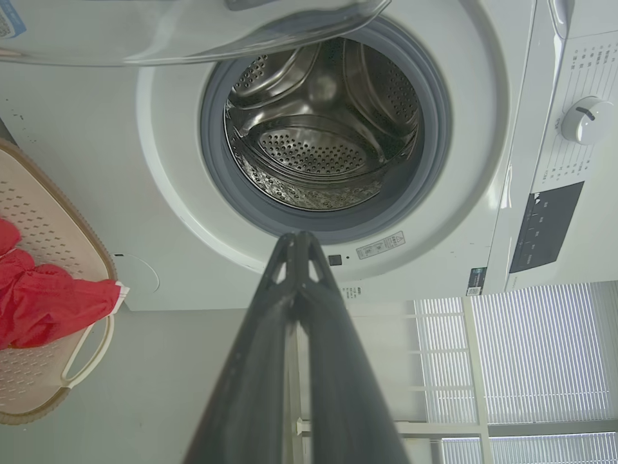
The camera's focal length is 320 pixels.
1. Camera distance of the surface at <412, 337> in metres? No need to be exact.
2.03
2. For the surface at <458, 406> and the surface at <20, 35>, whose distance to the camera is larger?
surface at <458, 406>
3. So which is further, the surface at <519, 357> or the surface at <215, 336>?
surface at <519, 357>
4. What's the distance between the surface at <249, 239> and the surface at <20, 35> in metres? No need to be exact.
0.41
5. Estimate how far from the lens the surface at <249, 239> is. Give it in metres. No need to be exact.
0.55
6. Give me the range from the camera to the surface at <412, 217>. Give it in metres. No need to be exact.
0.50
